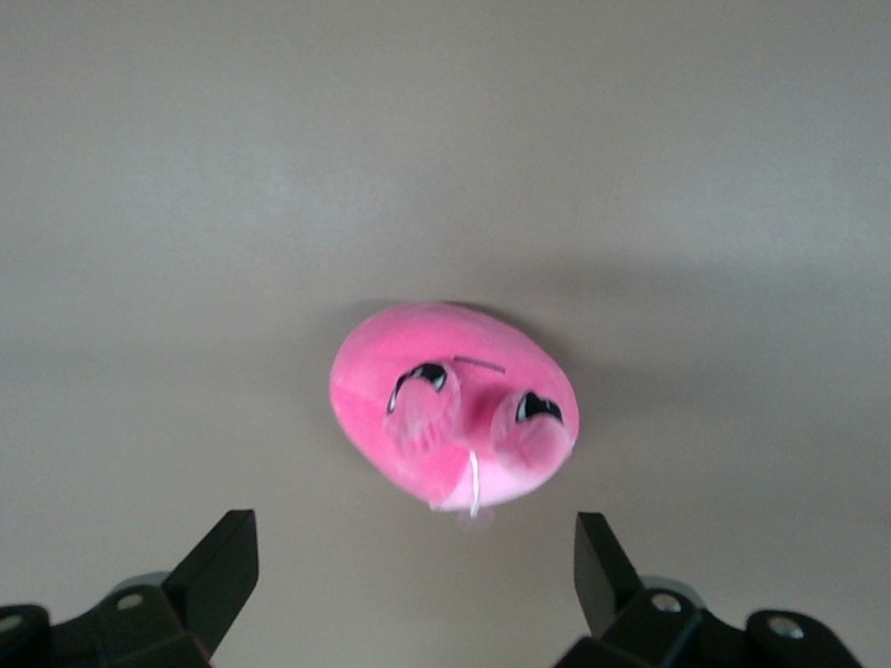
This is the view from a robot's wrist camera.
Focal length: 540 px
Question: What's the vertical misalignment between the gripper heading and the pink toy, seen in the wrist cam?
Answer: Up by 4 millimeters.

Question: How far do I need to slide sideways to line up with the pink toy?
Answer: Right by 18 millimeters.

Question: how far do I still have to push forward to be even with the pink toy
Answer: 168 millimeters.

